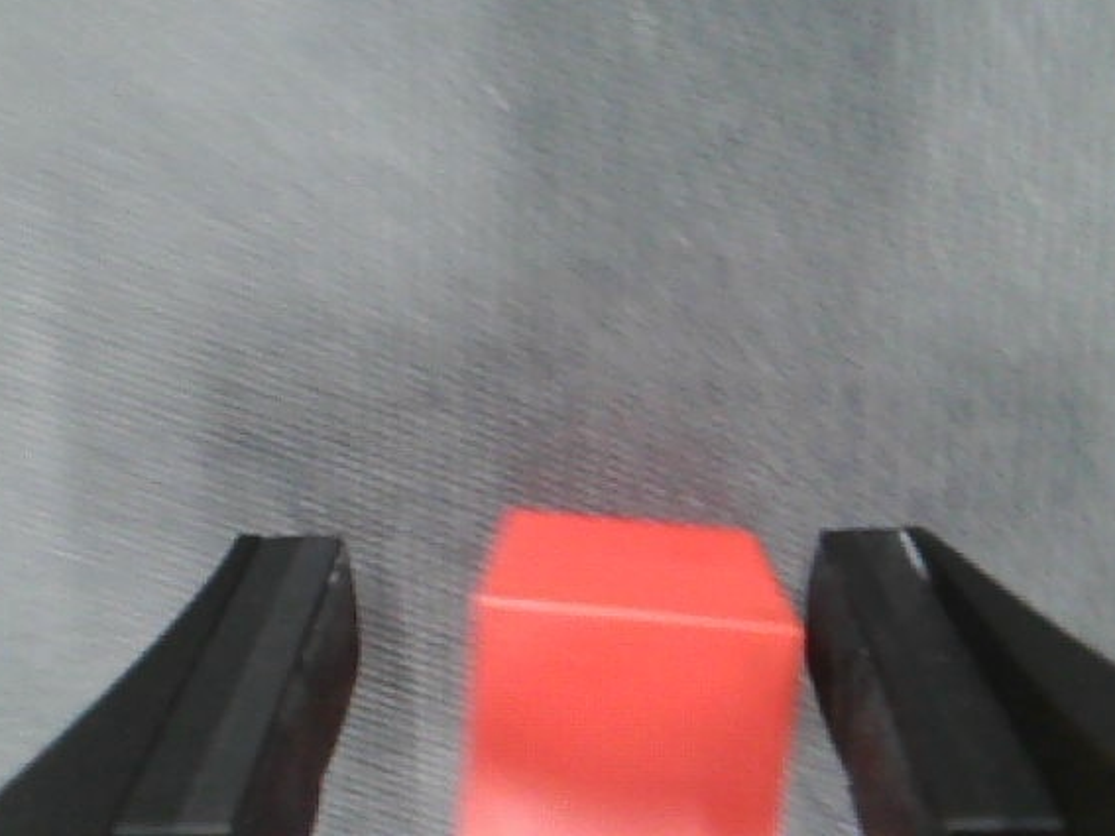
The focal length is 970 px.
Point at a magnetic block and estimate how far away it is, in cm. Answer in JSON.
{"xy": [638, 650], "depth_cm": 9.5}
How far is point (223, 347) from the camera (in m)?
0.126
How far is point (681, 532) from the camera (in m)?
0.123
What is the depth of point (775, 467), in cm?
12.5
